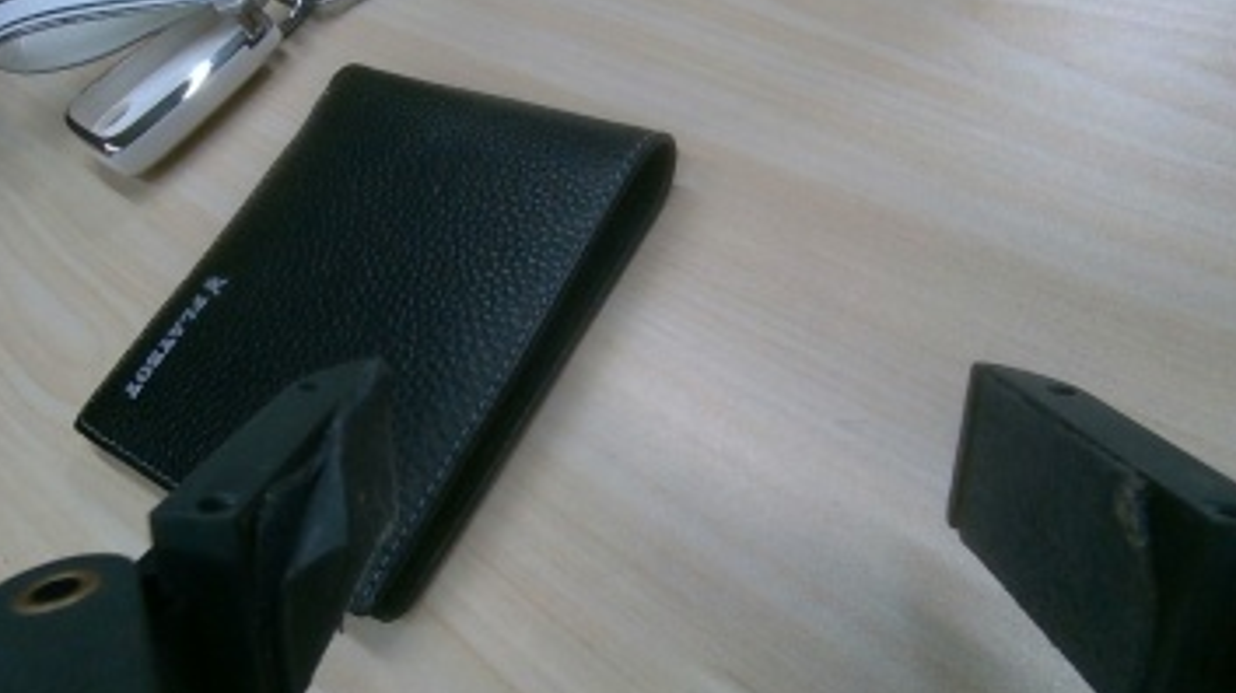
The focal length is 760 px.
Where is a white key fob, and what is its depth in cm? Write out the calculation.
Location: (141, 110)
Edge pixels: (96, 149), (245, 11)
Apparent size = sqrt((245 - 96)^2 + (149 - 11)^2) = 203 px
Physical size ≈ 6.2 cm
Depth = focal length * physical size / apparent size = 760 * 6.2 / 203 = 23.2 cm
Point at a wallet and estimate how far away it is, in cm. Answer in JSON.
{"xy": [425, 246], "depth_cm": 16.6}
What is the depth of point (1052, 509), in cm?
7.9
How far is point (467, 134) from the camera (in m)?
0.18
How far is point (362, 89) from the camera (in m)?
0.20
